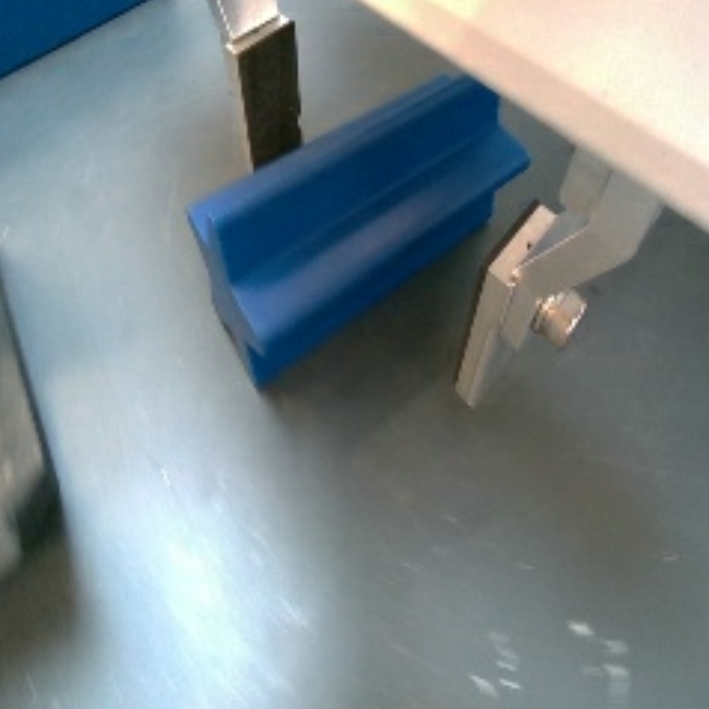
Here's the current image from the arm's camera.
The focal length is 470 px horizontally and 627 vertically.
1. Let me know the depth of pixel (x=126, y=207).
16.5 cm
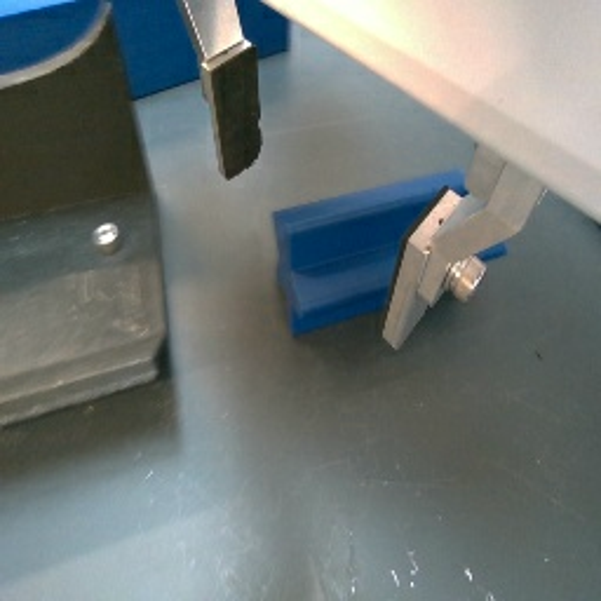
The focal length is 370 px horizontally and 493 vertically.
2. Let me know the depth of pixel (x=381, y=315).
17.9 cm
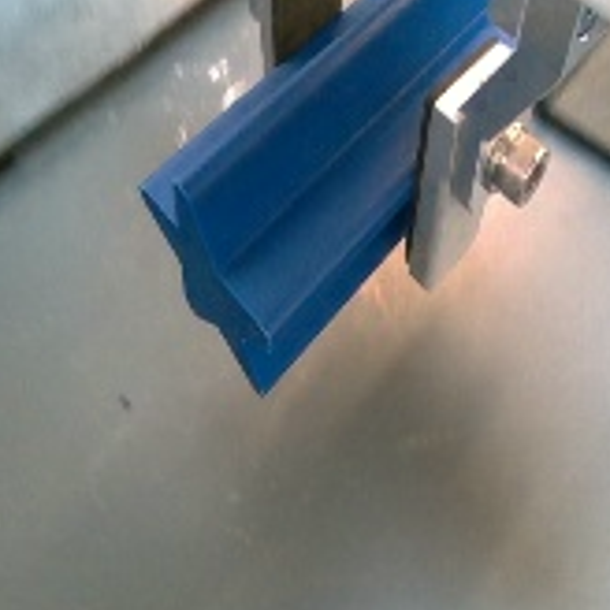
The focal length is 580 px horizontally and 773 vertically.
3. Let me know the depth of pixel (x=314, y=362).
18.6 cm
